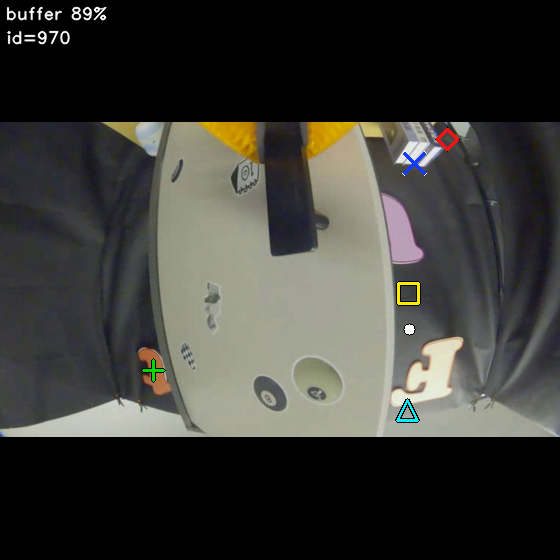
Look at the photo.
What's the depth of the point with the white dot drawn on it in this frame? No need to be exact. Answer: 73 centimetres
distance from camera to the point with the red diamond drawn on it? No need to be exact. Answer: 61 centimetres
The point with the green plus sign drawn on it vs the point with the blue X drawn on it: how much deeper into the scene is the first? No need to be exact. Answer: 39 centimetres
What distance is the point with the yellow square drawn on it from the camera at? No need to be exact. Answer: 73 centimetres
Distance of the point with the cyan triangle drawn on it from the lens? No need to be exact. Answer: 73 centimetres
